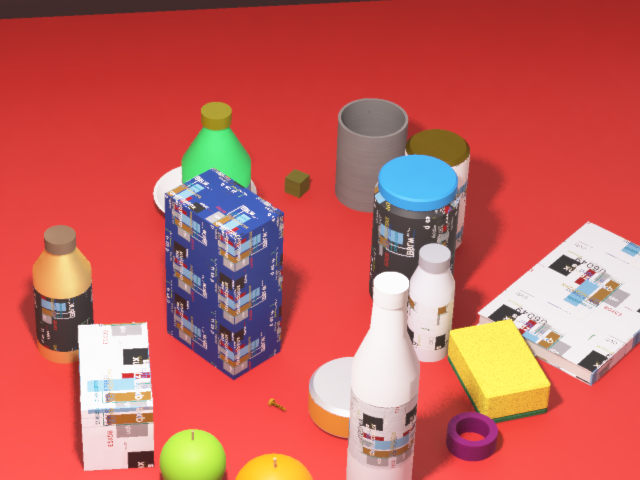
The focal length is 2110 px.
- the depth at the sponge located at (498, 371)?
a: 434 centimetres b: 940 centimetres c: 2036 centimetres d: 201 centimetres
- d: 201 centimetres
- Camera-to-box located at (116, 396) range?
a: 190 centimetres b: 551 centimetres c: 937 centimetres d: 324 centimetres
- a: 190 centimetres
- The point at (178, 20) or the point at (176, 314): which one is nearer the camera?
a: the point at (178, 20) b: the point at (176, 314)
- b: the point at (176, 314)
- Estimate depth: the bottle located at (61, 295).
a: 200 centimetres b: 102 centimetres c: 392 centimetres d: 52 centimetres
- a: 200 centimetres
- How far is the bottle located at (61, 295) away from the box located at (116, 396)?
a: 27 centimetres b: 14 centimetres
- b: 14 centimetres
